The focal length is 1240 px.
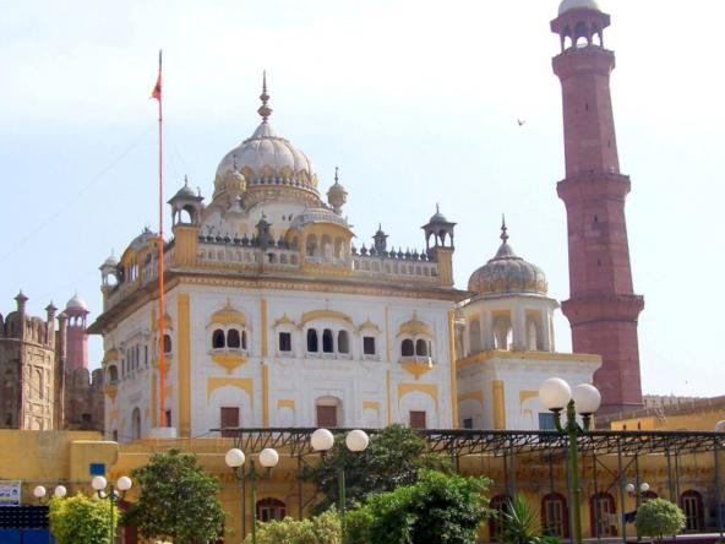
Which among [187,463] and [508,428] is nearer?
[187,463]

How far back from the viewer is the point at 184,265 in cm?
3938

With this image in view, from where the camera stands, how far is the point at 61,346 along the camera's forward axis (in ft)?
223

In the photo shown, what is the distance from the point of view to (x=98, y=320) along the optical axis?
4588 centimetres

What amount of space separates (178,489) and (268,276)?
12669mm

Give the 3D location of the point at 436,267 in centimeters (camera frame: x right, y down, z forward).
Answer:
(259, -15, 4337)

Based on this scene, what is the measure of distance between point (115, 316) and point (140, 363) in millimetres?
3103

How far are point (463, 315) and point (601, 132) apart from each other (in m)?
12.5

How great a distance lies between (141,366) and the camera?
42.3 metres

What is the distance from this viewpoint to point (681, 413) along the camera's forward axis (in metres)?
53.0

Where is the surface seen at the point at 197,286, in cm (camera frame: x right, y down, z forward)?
(-522, 45, 3938)

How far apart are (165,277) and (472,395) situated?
12593 millimetres

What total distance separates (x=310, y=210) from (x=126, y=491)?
13614 millimetres

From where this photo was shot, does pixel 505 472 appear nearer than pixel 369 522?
No

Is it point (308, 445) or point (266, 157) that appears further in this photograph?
point (266, 157)

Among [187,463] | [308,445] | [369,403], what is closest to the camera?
[187,463]

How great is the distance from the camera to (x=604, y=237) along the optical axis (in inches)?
2231

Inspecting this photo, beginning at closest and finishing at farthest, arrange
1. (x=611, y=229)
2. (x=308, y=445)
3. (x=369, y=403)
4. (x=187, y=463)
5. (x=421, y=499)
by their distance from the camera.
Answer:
1. (x=421, y=499)
2. (x=187, y=463)
3. (x=308, y=445)
4. (x=369, y=403)
5. (x=611, y=229)

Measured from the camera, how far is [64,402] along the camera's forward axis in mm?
67438

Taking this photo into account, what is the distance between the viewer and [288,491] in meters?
34.8

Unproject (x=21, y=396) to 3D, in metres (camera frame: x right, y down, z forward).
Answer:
(-17.07, 6.22, 62.22)

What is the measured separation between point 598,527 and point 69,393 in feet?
132

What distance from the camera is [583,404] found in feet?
49.9
